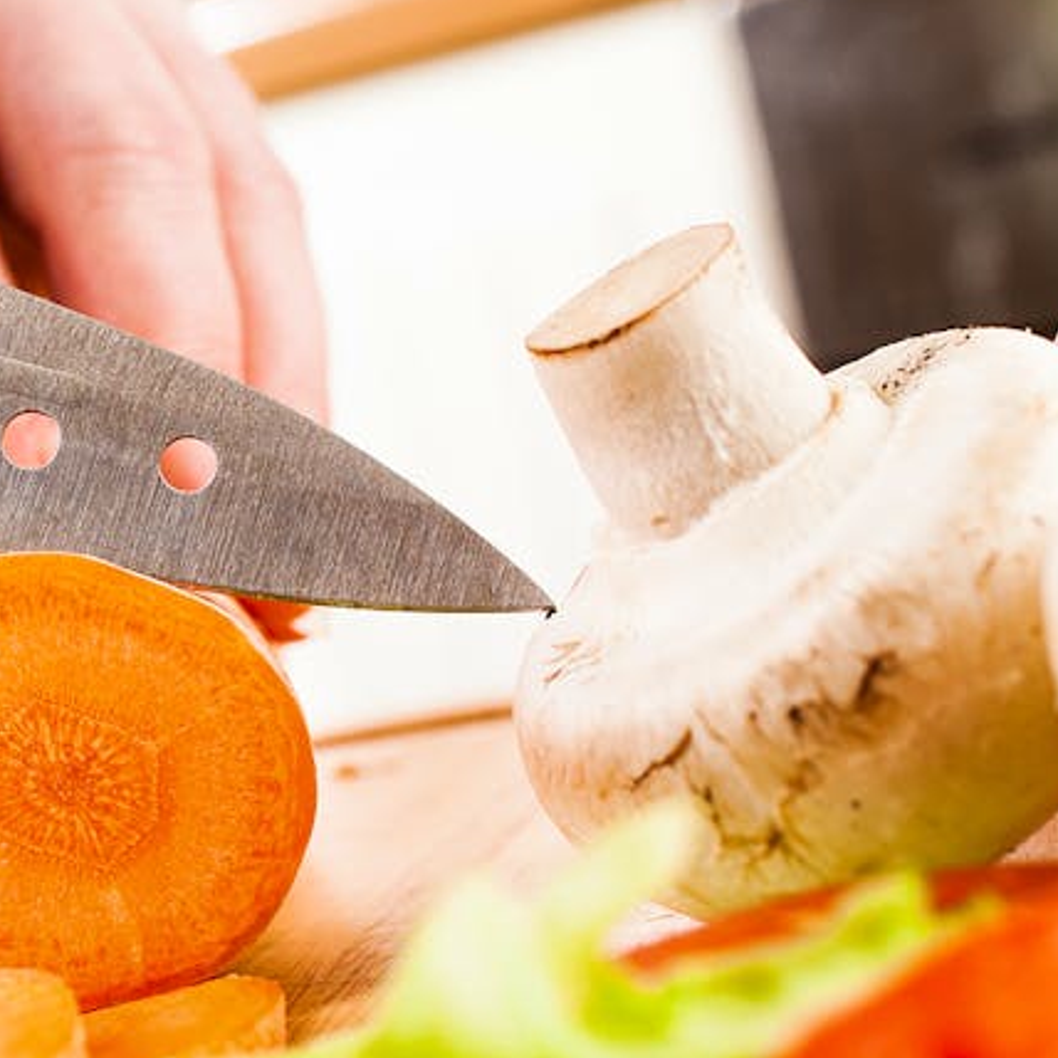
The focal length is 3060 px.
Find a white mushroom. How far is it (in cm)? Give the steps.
Pixel: (799, 579)
Edges: (718, 226), (866, 871)
Apparent size = sqrt((866 - 718)**2 + (871 - 226)**2) = 662 px
Actual size ~ 5.9 cm
Depth = focal length * actual size / apparent size = 3060 * 5.9 / 662 = 27.3 cm
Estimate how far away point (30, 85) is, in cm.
42.0
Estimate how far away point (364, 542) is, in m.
0.34
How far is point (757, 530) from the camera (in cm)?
27.7
